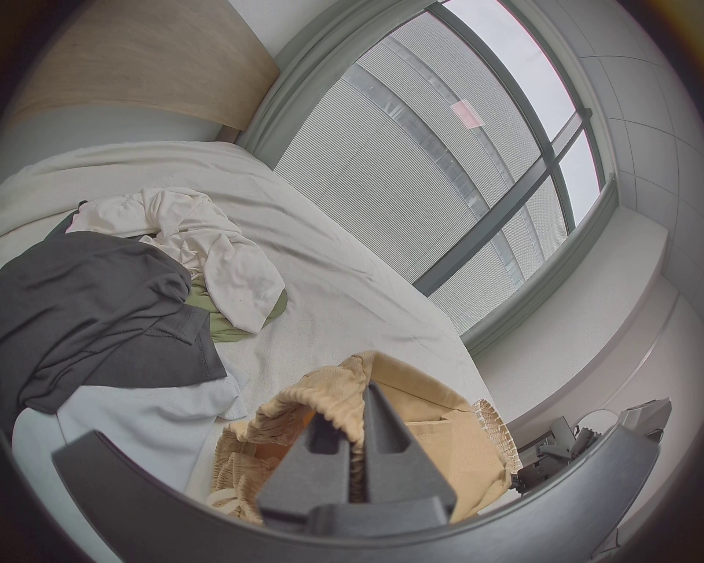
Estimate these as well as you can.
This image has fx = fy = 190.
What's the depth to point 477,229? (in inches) approximately 49.0 in
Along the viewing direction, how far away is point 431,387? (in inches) approximately 4.1 in
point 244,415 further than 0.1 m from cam yes
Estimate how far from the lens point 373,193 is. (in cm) approximately 113.5 cm
